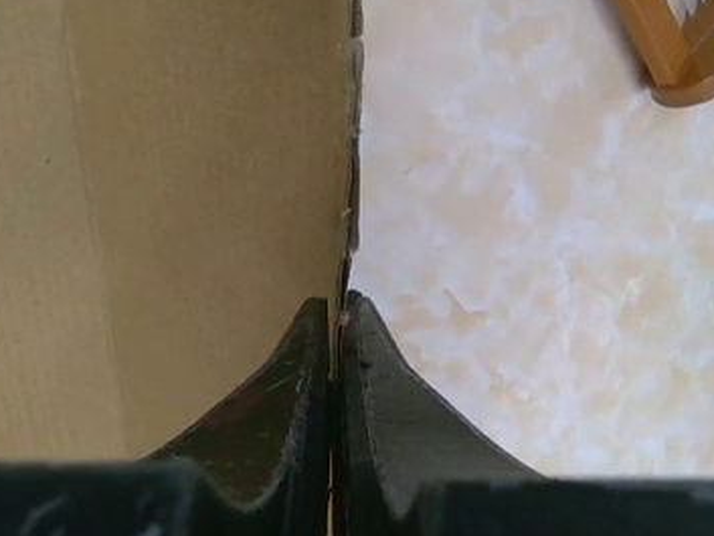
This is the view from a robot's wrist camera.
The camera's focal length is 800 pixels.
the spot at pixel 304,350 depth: 114 mm
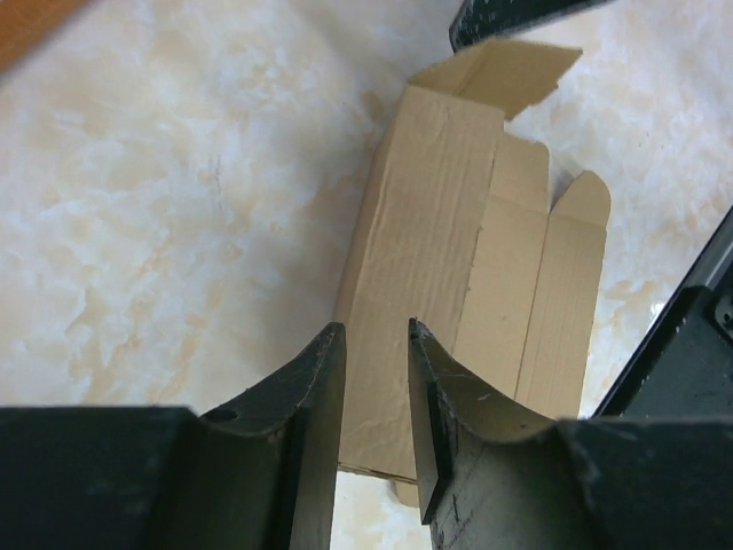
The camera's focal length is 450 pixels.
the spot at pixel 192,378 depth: 260 mm
